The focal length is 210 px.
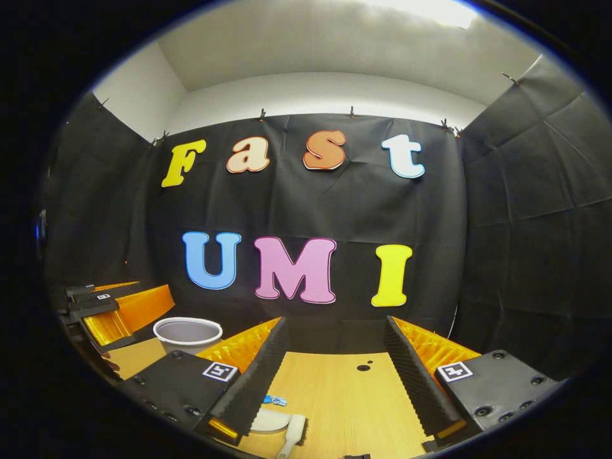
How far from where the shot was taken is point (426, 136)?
0.927 m

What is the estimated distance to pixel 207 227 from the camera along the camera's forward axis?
0.942 m

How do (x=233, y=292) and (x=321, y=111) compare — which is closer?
(x=233, y=292)

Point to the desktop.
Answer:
[341, 395]

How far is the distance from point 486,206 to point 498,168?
8.31 inches

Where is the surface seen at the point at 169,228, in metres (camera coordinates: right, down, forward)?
(-0.776, -0.012, 0.964)

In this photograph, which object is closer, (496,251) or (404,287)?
(496,251)

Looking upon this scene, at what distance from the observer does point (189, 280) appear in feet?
2.931

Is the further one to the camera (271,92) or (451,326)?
(271,92)

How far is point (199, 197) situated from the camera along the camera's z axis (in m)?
0.988

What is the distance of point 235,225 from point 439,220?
0.956 metres

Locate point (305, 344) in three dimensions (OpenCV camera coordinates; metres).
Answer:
(-0.021, 0.585, 0.784)

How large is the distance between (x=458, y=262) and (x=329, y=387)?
0.795 meters

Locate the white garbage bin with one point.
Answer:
(189,331)

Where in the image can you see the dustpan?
[270, 421]

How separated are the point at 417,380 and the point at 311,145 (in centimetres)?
110.1

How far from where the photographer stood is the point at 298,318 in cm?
81.2

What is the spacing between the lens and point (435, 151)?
88.4 centimetres

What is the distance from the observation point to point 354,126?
39.65 inches

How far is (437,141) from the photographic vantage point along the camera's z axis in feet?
2.966
